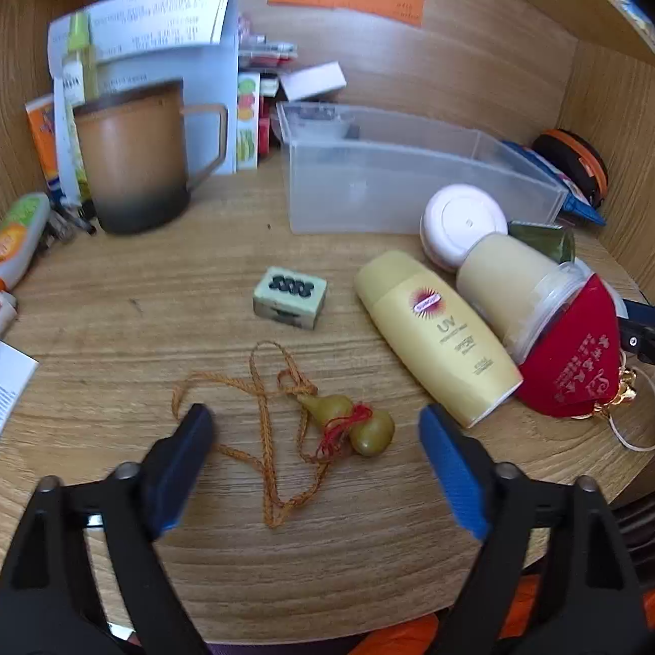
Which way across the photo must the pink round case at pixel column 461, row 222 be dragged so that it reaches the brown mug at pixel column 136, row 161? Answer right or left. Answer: Left.
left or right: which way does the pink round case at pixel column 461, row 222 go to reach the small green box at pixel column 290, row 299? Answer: Left.
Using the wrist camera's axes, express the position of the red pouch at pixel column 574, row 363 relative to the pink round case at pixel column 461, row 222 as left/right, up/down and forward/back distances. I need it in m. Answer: Right 0.031 m, then down 0.086 m, then back 0.068 m.
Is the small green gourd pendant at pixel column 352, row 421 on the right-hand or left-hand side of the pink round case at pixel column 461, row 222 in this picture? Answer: Left.
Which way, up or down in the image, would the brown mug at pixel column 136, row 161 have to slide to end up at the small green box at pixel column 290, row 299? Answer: Down.
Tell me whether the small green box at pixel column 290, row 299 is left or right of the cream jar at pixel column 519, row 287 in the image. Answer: Left.
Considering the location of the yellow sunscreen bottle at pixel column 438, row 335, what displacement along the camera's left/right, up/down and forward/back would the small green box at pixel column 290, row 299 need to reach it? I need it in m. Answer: Right 0.069 m, then down 0.018 m, then back 0.019 m.
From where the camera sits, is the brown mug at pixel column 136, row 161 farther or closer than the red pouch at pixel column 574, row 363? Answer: Farther.
